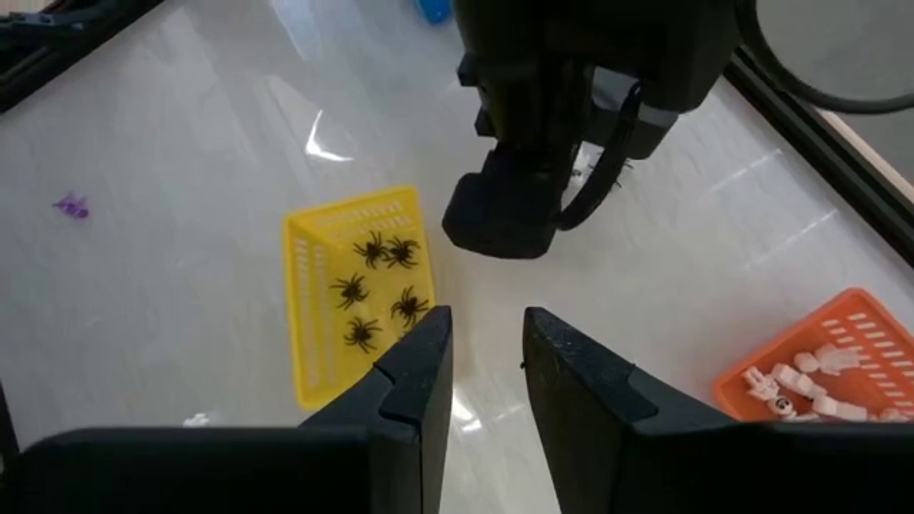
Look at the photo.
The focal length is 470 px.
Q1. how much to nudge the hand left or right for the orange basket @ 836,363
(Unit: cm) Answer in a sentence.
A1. Measured sideways from the fingers, the position of the orange basket @ 836,363 is 24.9 cm right.

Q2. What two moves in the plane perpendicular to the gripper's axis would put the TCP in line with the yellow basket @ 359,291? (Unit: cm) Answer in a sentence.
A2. To center the yellow basket @ 359,291 on the tool axis, the gripper moves 9.2 cm left and 11.4 cm down.

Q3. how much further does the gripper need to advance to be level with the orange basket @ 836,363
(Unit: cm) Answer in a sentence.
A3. The axial distance from the jaws to the orange basket @ 836,363 is 17.0 cm.

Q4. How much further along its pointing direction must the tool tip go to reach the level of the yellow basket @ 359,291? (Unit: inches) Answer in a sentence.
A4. Moving straight along its axis, the tool tip reaches the level of the yellow basket @ 359,291 after 10.5 in.

